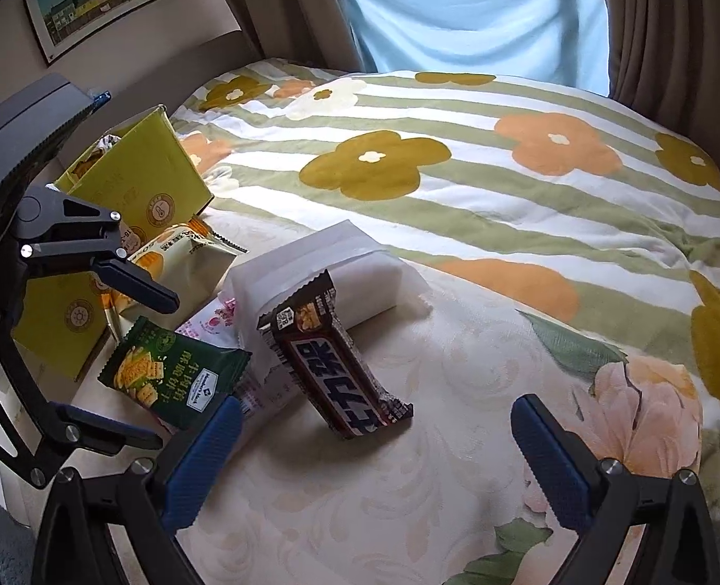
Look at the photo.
The depth at the spot at pixel (453,432) is thirteen centimetres.
The depth at the spot at pixel (292,472) is thirteen centimetres.
The depth at the spot at pixel (332,150) is sixty-seven centimetres.
The depth at the spot at pixel (141,385) is fourteen centimetres.
The depth at the spot at pixel (271,435) is fifteen centimetres.
The depth at the spot at pixel (621,213) is thirty-eight centimetres.
